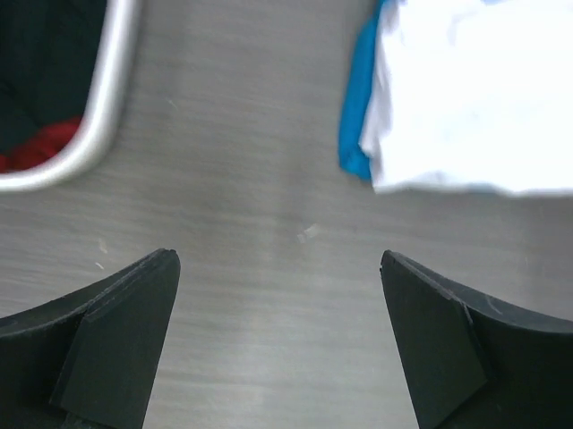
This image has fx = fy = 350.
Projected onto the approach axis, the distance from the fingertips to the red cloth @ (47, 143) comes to 14.1 centimeters.
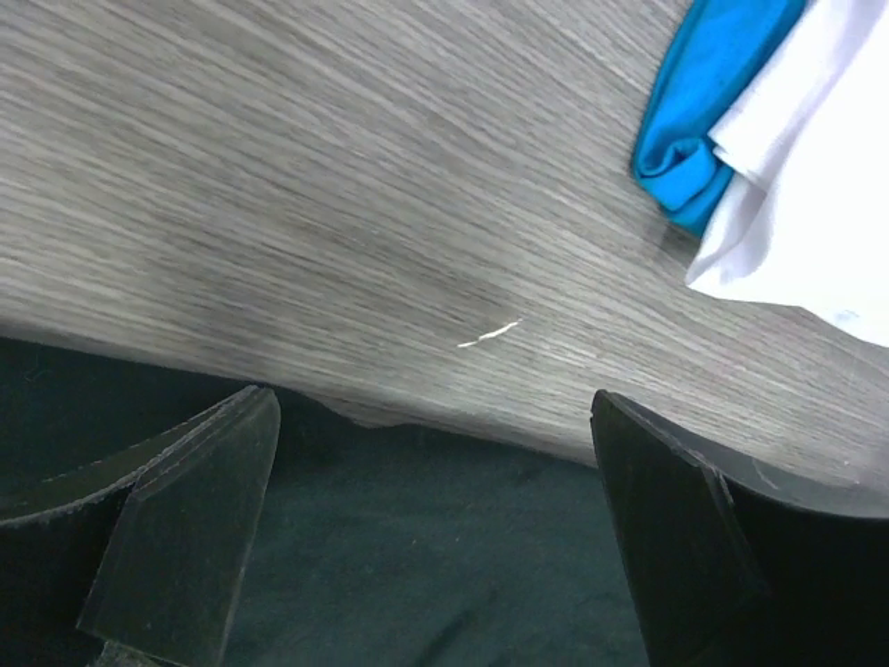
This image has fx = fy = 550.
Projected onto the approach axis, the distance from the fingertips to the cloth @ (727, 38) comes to 9.0 centimeters.
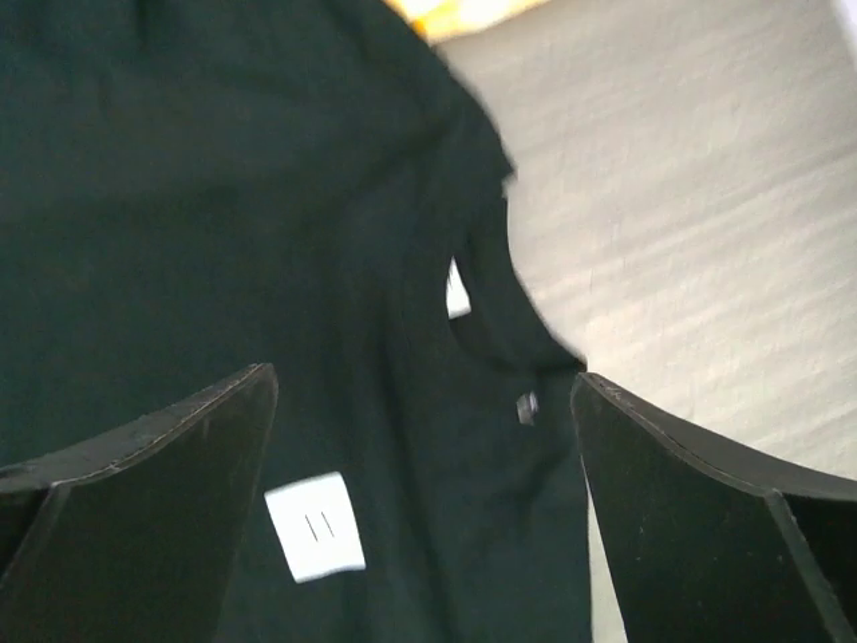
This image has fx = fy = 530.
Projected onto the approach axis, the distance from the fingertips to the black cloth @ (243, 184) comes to 17.0 centimeters.
